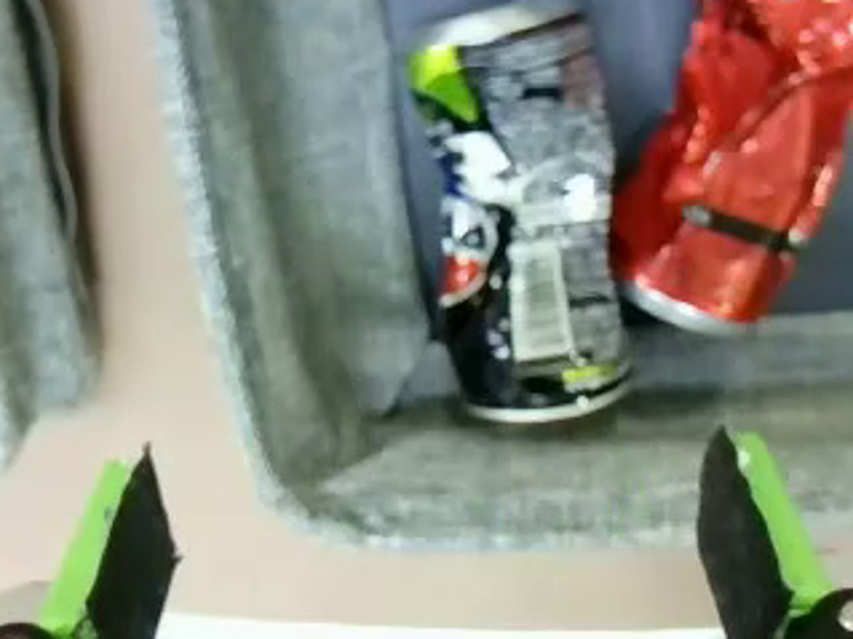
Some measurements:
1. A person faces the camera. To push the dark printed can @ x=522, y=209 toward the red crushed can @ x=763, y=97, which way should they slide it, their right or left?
left
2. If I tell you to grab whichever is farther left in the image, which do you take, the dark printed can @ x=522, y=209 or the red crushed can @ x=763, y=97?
the dark printed can
